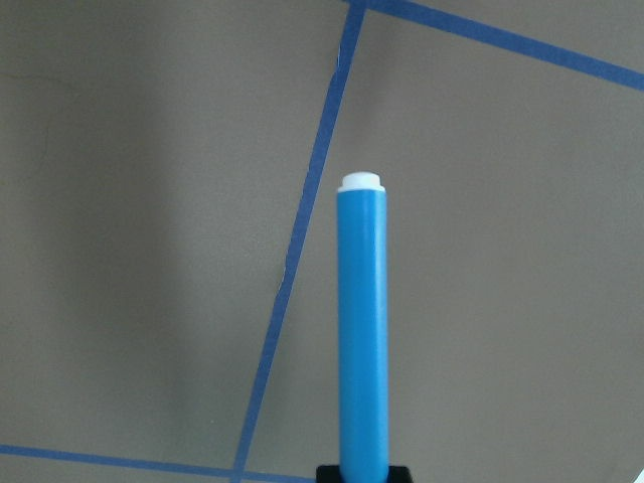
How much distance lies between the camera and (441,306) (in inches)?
14.44

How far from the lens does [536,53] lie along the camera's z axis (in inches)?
11.62

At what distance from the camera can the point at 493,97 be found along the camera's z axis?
304 millimetres

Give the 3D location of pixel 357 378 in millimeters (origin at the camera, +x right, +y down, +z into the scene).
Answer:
(9, 37, 124)

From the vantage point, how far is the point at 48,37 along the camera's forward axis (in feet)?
0.88

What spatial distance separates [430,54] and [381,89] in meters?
0.04

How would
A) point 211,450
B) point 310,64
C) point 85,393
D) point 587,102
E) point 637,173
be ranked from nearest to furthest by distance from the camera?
point 310,64 → point 587,102 → point 637,173 → point 85,393 → point 211,450

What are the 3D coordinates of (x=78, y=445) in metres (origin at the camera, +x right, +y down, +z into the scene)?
(-0.206, 0.174, 0.391)

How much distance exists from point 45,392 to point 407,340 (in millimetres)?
291

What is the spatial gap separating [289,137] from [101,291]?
176 mm

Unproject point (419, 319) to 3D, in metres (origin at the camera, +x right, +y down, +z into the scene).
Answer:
(0.077, 0.064, 0.370)

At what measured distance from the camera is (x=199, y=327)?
1.166 feet

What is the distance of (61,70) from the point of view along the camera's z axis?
27.5 cm

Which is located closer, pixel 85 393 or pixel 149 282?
pixel 149 282

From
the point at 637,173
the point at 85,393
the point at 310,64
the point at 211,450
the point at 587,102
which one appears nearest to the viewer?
the point at 310,64

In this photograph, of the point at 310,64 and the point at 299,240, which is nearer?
the point at 310,64

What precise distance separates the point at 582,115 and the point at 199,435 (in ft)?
1.27

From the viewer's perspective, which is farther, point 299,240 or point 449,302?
point 449,302

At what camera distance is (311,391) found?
0.39m

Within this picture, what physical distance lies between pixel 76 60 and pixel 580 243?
14.47 inches

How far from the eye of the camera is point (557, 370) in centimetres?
40.3

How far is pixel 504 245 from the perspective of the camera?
34.9 centimetres

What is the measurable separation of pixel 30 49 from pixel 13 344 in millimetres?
214
